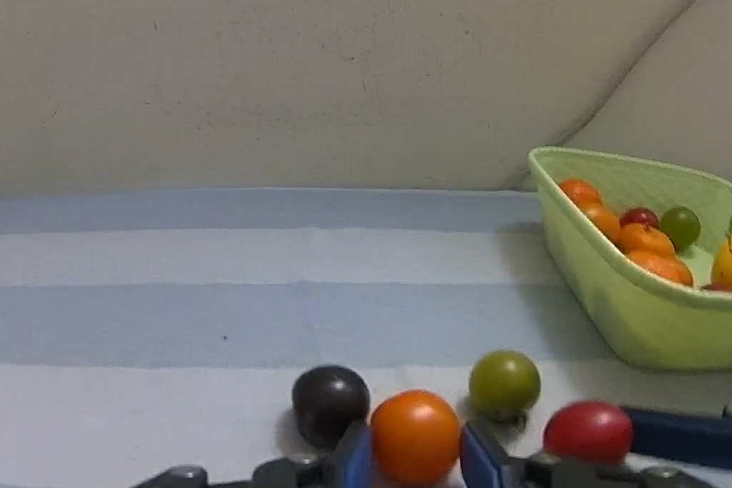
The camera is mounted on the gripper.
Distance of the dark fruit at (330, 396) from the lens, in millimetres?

163

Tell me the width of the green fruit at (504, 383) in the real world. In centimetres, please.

2.5

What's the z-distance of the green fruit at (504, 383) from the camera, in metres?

0.179

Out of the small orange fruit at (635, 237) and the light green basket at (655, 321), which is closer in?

light green basket

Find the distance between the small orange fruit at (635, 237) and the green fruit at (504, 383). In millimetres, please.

138

